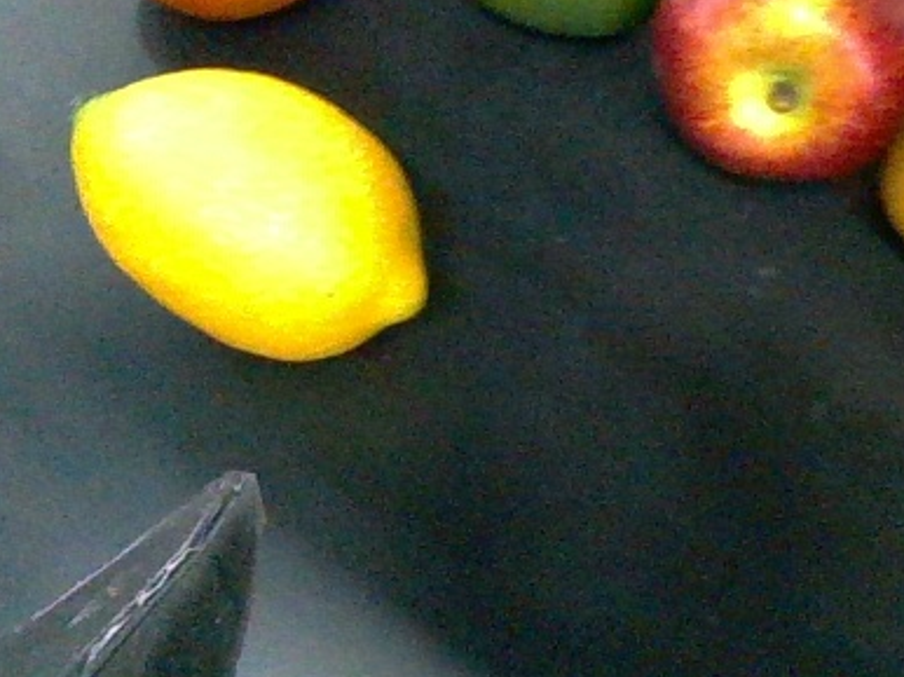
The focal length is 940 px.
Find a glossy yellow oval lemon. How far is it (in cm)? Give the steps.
Pixel: (254, 212)
Endpoints: (106, 251), (403, 176)
Size in the image = √((403 - 106)² + (251 - 176)²) = 306 px
Physical size ≈ 7.0 cm
Distance = focal length · physical size / size in the image = 940 · 7.0 / 306 = 21.5 cm
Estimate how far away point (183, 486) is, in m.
0.223
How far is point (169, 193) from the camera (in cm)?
20.4
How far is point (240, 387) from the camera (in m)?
0.237
